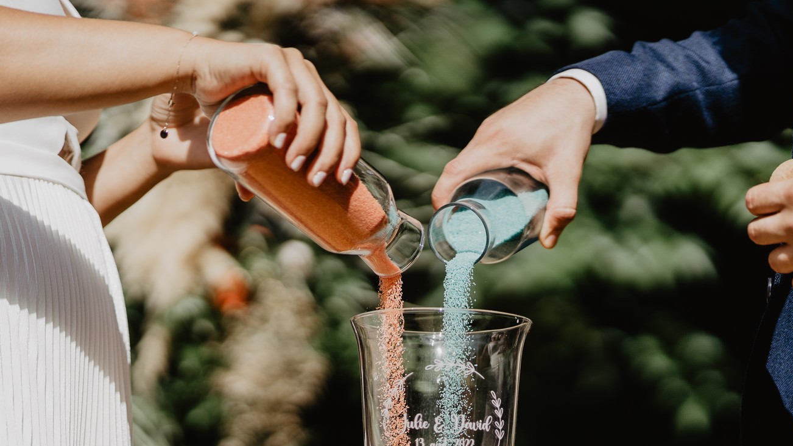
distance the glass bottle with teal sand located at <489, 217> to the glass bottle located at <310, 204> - 0.181 metres
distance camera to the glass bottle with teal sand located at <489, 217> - 1.076 metres
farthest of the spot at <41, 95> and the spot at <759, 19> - The spot at <759, 19>
